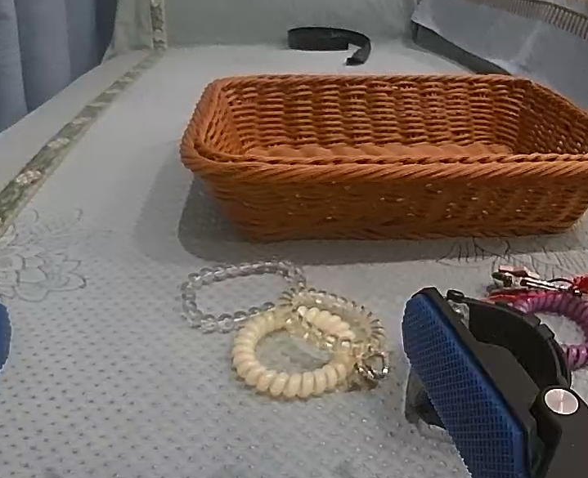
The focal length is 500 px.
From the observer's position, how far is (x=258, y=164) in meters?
0.249

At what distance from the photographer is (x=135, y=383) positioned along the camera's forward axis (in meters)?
0.203

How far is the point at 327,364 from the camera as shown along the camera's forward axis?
0.219m

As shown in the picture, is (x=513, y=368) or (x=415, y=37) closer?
(x=513, y=368)

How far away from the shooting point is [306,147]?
41.1 centimetres

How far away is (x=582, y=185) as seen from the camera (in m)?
0.270

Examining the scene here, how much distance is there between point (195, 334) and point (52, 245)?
5.13 inches

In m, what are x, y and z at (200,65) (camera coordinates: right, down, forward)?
(-0.165, -0.312, 0.858)

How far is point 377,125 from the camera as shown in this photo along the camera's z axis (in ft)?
1.358

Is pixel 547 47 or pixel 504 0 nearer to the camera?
pixel 547 47

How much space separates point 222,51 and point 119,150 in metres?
0.665

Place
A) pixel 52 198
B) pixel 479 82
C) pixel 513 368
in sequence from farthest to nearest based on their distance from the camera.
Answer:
1. pixel 479 82
2. pixel 52 198
3. pixel 513 368

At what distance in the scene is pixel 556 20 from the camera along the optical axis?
1.994ft

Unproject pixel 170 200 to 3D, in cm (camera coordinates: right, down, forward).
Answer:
(-8.8, -2.7, 35.2)

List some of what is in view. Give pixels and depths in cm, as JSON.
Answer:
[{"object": "blue sofa cover", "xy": [125, 475], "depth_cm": 16.2}]

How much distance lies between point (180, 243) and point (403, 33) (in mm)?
1029

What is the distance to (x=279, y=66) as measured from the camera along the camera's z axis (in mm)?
818
